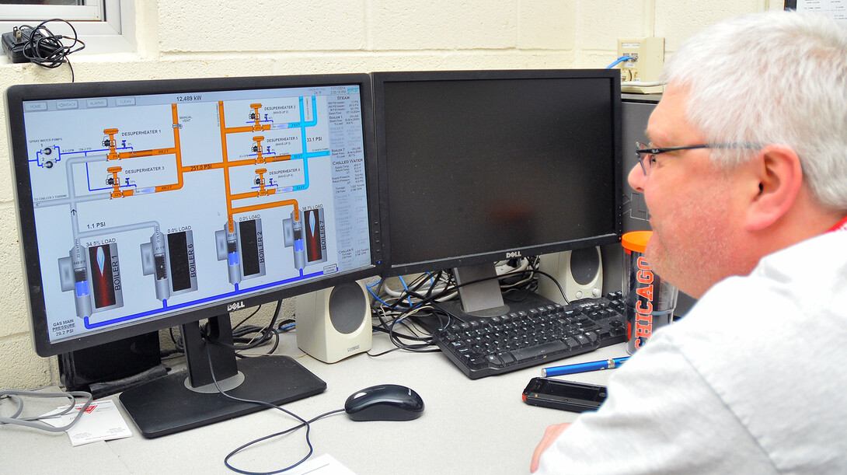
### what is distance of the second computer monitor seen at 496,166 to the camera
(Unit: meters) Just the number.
1.85

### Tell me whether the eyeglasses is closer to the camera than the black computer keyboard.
yes

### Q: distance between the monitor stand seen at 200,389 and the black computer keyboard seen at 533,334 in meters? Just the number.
0.52

